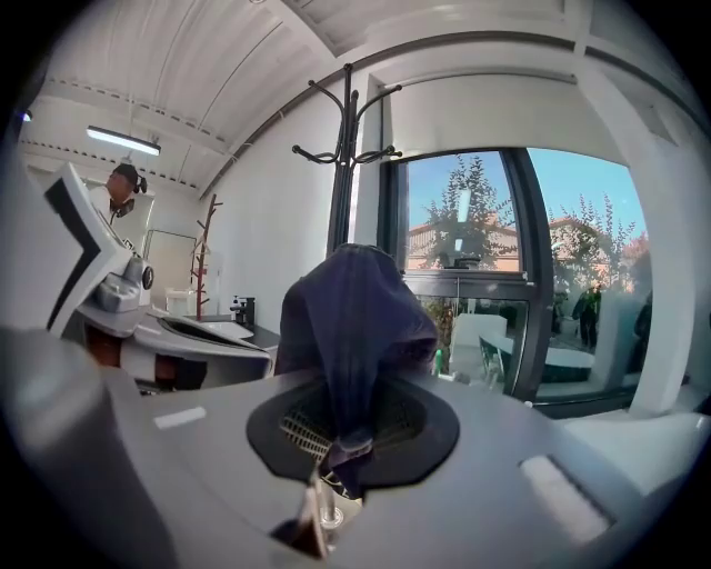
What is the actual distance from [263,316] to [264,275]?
0.813 ft

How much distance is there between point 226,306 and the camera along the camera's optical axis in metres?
1.261

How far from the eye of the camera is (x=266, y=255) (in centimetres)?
96.2

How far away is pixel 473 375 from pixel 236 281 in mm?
1697

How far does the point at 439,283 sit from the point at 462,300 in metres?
0.146

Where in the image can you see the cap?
[349, 311]

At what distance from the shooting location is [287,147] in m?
1.058

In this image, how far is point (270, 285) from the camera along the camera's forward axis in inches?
35.61

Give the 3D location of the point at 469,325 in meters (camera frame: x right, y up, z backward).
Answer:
(0.535, -0.209, -0.705)

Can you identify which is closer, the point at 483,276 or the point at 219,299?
the point at 483,276

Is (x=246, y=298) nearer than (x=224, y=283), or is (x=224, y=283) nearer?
(x=246, y=298)

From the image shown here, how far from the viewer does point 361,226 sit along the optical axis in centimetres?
72.4

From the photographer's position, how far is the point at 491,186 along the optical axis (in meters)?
0.637

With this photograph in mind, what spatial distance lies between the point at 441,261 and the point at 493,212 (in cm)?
35.6

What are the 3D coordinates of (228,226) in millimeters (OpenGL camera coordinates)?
(-1325, 568, -1427)

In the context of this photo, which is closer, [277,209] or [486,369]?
[486,369]

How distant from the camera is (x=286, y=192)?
0.942m

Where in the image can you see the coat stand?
(347, 146)

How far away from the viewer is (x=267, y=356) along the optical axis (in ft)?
0.404
